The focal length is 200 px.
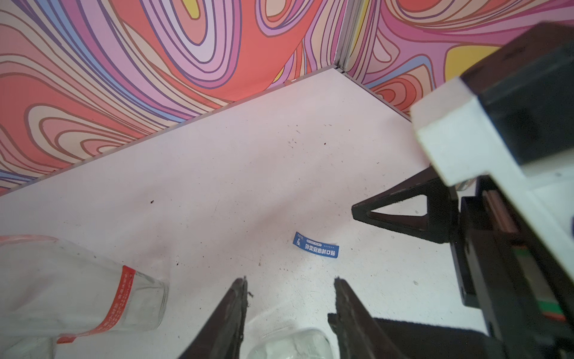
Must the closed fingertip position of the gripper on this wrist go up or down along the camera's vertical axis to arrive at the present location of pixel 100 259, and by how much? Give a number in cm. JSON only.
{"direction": "down", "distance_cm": 1.9}

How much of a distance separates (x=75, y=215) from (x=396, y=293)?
54.1 cm

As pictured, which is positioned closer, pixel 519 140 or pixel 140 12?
pixel 519 140

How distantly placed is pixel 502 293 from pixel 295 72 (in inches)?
25.93

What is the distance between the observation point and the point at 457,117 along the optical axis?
0.071 metres

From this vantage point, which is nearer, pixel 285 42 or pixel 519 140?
pixel 519 140

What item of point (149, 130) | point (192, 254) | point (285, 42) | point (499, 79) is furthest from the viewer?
point (285, 42)

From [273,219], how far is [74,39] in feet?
1.389

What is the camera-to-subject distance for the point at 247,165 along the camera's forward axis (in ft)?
1.400

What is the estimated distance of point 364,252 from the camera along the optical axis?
0.339 m

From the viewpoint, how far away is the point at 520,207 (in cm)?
7.5

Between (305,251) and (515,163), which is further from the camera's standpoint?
(305,251)

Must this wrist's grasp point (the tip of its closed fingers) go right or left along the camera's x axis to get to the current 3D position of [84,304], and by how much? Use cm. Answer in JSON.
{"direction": "left", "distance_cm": 16.1}

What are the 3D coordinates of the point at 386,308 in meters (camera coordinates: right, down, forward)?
(0.144, 0.182, 0.294)

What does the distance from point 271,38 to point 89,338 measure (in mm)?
629

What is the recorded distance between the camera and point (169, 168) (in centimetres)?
40.9

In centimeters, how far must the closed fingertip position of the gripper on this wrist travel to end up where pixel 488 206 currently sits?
13.4

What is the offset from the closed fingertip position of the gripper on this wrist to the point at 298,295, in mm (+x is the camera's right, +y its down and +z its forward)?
(15, 116, 203)

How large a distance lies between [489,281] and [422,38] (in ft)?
1.994

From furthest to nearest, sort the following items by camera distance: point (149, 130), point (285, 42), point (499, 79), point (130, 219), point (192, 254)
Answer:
1. point (285, 42)
2. point (149, 130)
3. point (130, 219)
4. point (192, 254)
5. point (499, 79)

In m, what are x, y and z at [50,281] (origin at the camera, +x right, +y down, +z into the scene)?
(-0.161, 0.066, 0.135)

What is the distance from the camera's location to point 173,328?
10.63 inches

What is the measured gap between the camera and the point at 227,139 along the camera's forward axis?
18.17 inches

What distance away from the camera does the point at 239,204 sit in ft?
1.228

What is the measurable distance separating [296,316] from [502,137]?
11.77 inches

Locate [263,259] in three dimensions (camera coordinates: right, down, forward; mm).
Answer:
(-40, 126, 324)

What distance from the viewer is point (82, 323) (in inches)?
6.36
